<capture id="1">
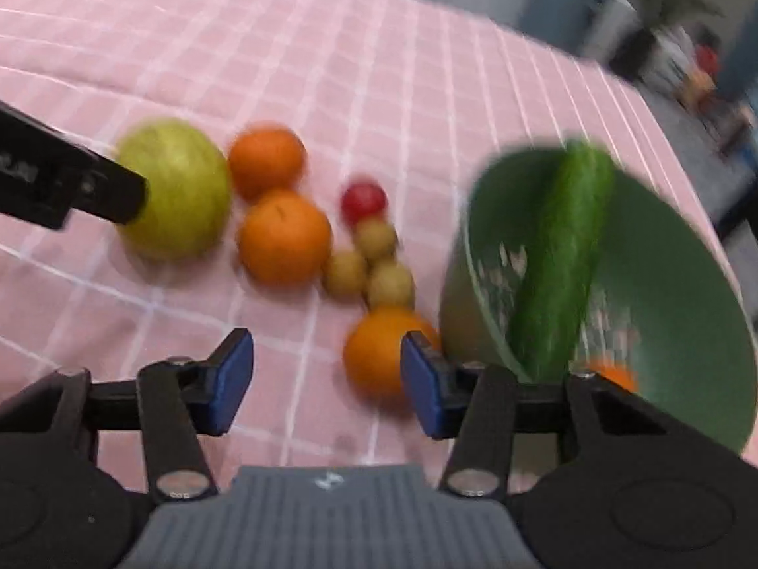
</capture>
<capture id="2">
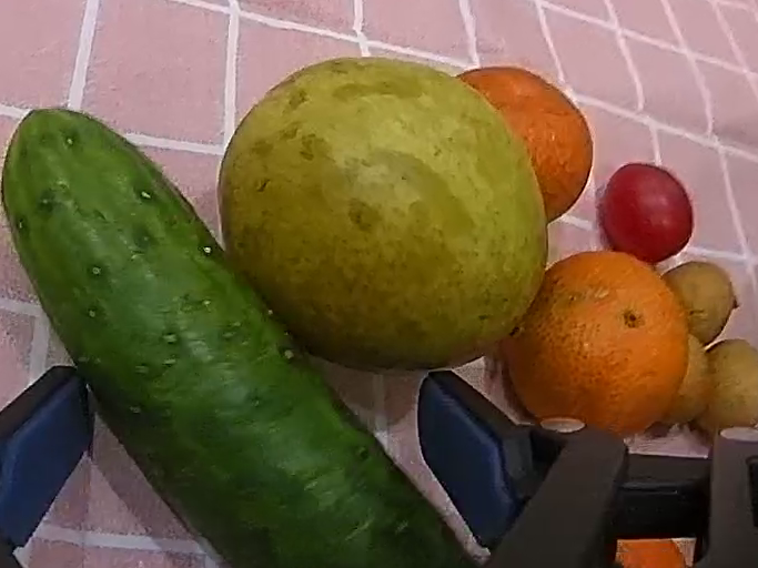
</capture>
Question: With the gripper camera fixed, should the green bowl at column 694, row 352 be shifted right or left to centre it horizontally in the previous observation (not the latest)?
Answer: left

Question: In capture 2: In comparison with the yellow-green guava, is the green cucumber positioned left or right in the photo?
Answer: left

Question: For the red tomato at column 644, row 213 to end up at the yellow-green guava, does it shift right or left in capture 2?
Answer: left

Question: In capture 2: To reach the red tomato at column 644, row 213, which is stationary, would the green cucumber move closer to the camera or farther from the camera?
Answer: farther

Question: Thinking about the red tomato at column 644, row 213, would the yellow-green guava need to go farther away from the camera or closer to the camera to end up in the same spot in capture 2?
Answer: farther

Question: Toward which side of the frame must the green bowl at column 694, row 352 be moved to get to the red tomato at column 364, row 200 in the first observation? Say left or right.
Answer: left

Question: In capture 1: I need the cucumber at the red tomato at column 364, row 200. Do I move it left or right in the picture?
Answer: left

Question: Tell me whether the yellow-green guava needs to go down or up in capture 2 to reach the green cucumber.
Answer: down

